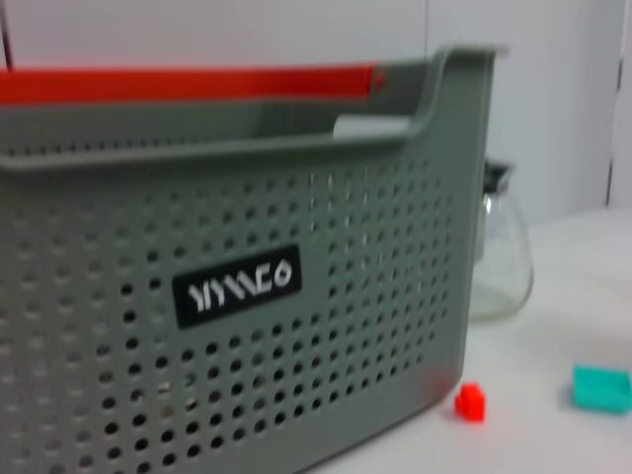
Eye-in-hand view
1. What's the z-distance of the bin at (297,327) from the camera? (Unit: cm) Roughly is fine. Leave out the unit.
26
2. From the camera, how far is the surface at (154,135)? (Unit: cm) Roughly is fine. Leave out the unit.
46
3. Please tell me the depth of the surface at (474,128) as seen from the camera. (Unit: cm) Roughly is fine. Leave out the unit.
32
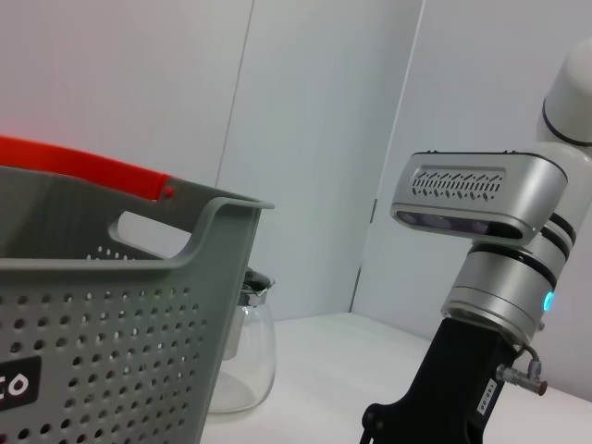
4. What's the z-distance of the teapot at (241,351) from the camera? (Unit: cm) Roughly is fine. Leave out the unit.
49
5. From the camera, how far is the surface at (219,351)? (Unit: cm) Roughly is fine. Leave out the unit.
35
6. Please tell me the depth of the surface at (60,114) as seen from the camera. (Unit: cm) Roughly is fine. Leave out the unit.
50
